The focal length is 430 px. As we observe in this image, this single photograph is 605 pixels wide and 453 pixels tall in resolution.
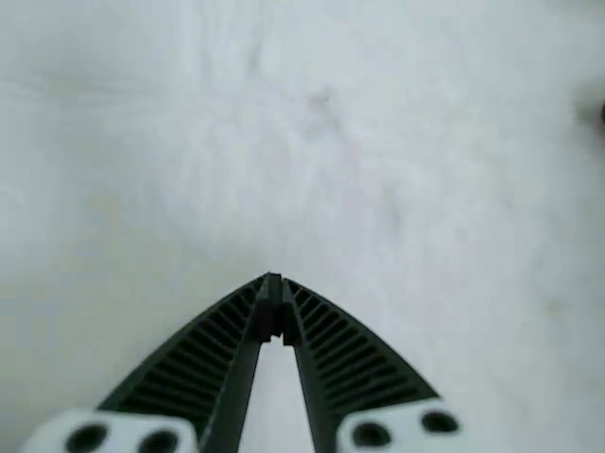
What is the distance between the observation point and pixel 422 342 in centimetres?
14.2

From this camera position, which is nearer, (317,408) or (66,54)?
(317,408)

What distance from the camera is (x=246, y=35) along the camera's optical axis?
16.6cm

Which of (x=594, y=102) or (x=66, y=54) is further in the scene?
(x=66, y=54)

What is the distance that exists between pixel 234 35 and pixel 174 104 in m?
0.04

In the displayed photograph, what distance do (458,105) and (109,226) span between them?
0.443ft

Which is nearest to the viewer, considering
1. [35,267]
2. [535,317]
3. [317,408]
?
[317,408]

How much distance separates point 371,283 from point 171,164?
8.6 cm

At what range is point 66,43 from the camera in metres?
0.17

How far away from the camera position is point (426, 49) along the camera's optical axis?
0.16 m

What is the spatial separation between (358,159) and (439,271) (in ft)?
0.16

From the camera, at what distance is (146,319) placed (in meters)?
0.15

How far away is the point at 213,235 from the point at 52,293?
64mm

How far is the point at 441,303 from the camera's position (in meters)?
0.14

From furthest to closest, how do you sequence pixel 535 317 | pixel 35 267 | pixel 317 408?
pixel 35 267 > pixel 535 317 > pixel 317 408

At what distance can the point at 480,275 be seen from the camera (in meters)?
0.14

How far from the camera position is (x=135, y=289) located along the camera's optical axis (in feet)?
0.51

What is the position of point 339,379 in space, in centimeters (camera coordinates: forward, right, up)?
(8.9, 0.8, -3.2)

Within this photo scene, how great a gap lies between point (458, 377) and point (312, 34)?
133mm

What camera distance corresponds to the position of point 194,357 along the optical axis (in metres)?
0.09

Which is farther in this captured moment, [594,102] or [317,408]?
[594,102]

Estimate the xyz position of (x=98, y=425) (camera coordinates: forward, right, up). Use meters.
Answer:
(0.072, -0.035, -0.034)

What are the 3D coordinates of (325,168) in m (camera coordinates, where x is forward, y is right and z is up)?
(0.155, 0.008, 0.021)
